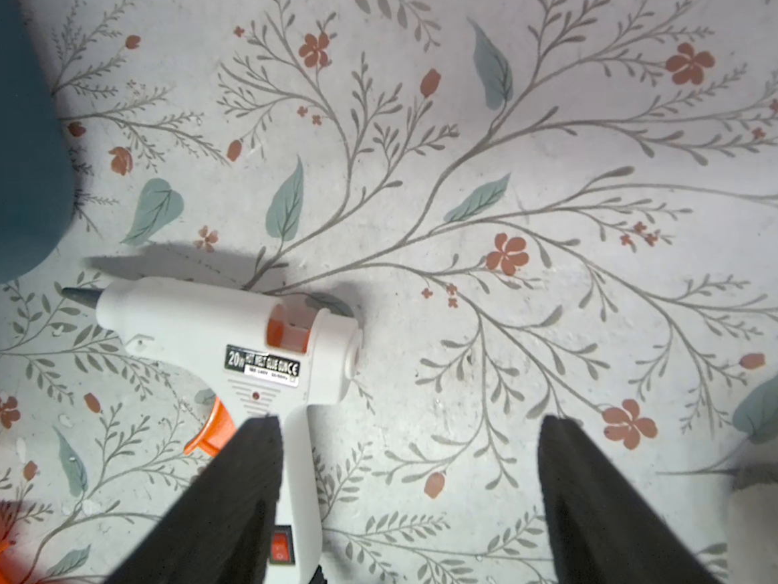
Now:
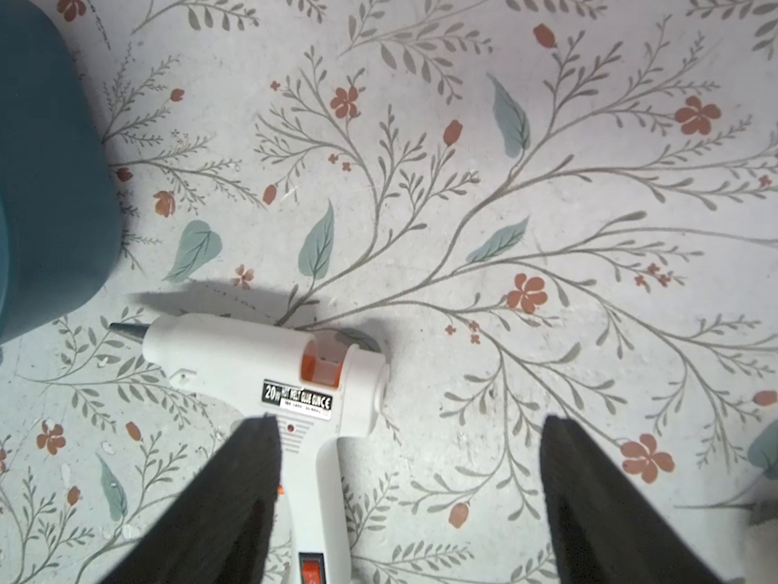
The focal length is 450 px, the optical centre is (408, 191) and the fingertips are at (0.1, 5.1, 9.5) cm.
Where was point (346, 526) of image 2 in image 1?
[317, 497]
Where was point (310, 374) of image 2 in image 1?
[277, 340]
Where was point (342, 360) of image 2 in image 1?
[311, 325]
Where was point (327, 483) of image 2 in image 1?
[296, 454]
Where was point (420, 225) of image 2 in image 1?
[395, 183]
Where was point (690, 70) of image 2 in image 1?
[683, 15]
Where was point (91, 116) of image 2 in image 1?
[39, 65]
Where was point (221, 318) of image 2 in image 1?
[183, 282]
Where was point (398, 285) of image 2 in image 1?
[371, 247]
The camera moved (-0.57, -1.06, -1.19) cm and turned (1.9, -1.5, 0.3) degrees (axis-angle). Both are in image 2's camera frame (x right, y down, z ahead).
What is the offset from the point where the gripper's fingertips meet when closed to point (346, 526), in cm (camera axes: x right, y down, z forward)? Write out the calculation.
Match in image 1: (317, 497)
Lens distortion: small
Without the rotation = (317, 497) rotated by (-1.9, 1.5, -0.3) degrees = (329, 518)
Disparity in x = 329 - 346 = -17 px
Pixels from centre = 329 - 408 = -79 px
Depth = (focal length * move right - pixels from centre * move ahead) / disparity = (450 * (-0.57) - (-79) * (-1.19)) / (-17) = (-256.5 - 94.01) / (-17) = -350.51 / (-17) = 20.6 cm
Right of the camera ≈ -2.8 cm
Down from the camera ≈ 14.3 cm
Offset = (right, down, depth) - fingertips = (-2.8, 14.3, 20.6) - (0.1, 5.1, 9.5) = (-2.9, 9.2, 11.1) cm
Is that point where the fingertips would close? no
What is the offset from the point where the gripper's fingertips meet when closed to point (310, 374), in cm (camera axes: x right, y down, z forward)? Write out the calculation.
Match in image 1: (277, 340)
Lens distortion: small
Without the rotation = (277, 340) rotated by (-1.9, 1.5, -0.3) degrees = (289, 356)
Disparity in x = 289 - 310 = -21 px
Pixels from centre = 289 - 408 = -119 px
Depth = (focal length * move right - pixels from centre * move ahead) / disparity = (450 * (-0.57) - (-119) * (-1.19)) / (-21) = (-256.5 - 141.61) / (-21) = -398.11 / (-21) = 19.0 cm
Right of the camera ≈ -4.1 cm
Down from the camera ≈ 7.2 cm
Offset = (right, down, depth) - fingertips = (-4.1, 7.2, 19.0) - (0.1, 5.1, 9.5) = (-4.2, 2.1, 9.5) cm
Is that point where the fingertips would close? no
